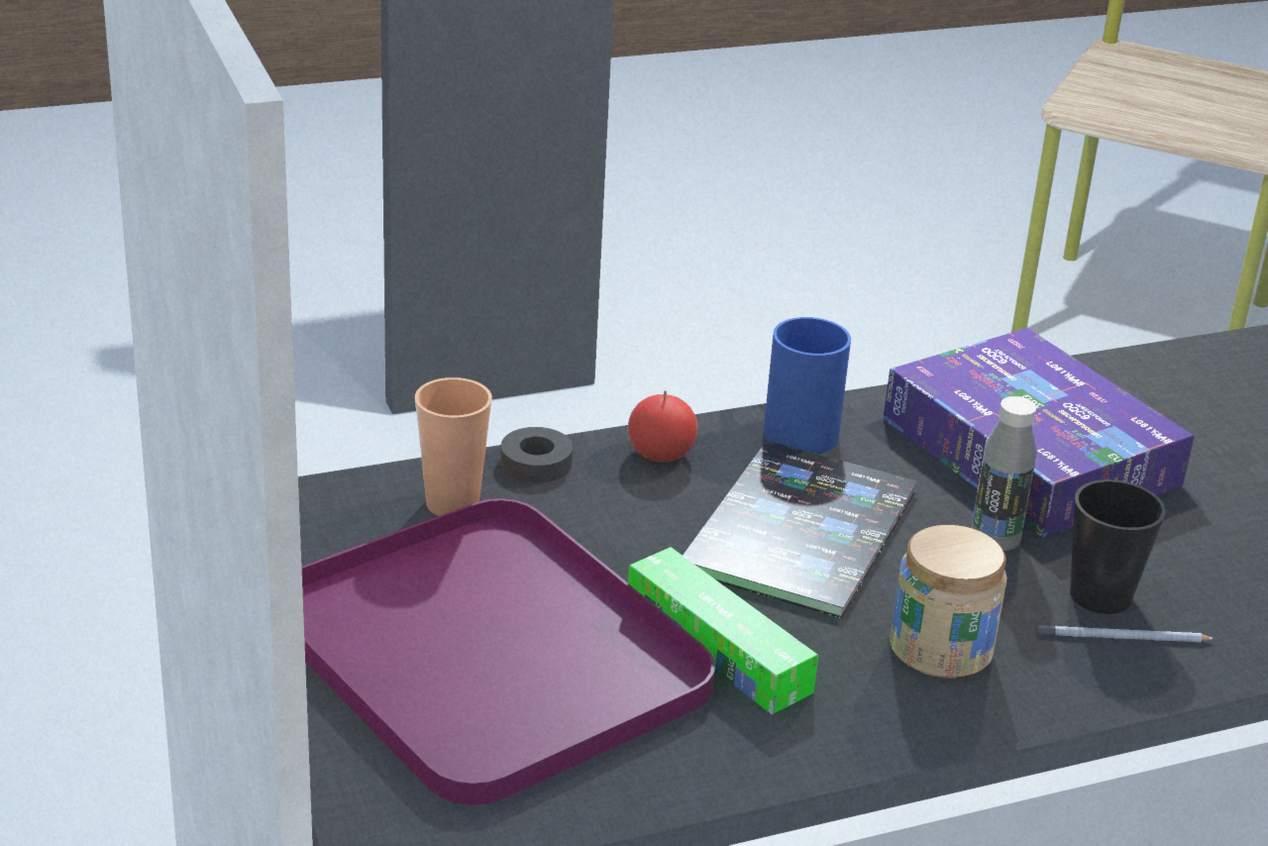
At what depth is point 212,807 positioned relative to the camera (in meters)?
1.702

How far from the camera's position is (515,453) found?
1.880 metres

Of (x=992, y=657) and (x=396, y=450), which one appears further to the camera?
(x=396, y=450)

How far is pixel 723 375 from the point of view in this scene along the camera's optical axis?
12.028 feet

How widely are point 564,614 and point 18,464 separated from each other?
185.7 centimetres

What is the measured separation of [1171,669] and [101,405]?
7.349ft

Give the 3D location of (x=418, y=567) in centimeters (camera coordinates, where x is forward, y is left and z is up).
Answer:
(175.0, 18.3, -12.2)

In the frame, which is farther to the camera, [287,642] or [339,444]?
[339,444]

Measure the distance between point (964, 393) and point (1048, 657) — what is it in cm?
33.0

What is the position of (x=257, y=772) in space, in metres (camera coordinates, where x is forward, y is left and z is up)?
(1.416, 0.259, -0.240)

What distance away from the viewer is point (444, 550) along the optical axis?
5.816ft

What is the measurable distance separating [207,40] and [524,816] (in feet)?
2.056

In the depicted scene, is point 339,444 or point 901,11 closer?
point 339,444

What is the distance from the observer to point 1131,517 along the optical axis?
175.8 centimetres

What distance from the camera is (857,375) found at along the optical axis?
12.110ft

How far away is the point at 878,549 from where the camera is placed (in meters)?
1.804

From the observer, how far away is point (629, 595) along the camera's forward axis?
67.49 inches
